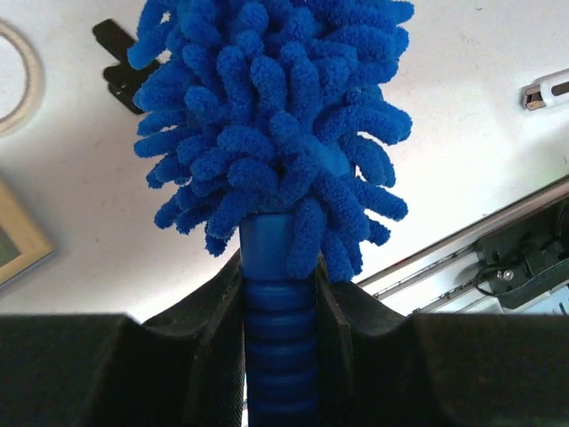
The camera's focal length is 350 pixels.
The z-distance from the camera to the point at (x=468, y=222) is 31.9 cm.
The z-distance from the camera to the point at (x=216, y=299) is 9.0 cm.
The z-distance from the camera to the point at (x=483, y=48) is 32.4 cm.
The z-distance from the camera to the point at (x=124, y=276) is 27.4 cm.
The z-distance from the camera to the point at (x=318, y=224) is 10.5 cm.
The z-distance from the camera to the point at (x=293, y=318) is 10.8 cm.
